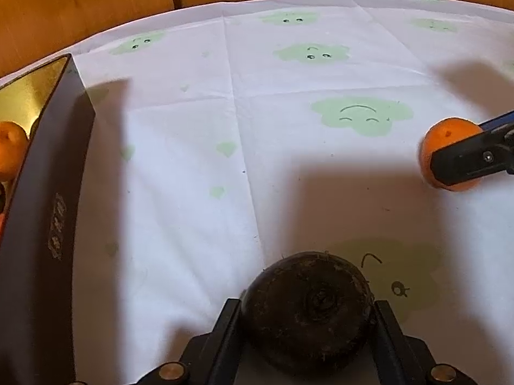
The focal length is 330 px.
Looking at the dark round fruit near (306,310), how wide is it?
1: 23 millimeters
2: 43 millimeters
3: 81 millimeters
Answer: 2
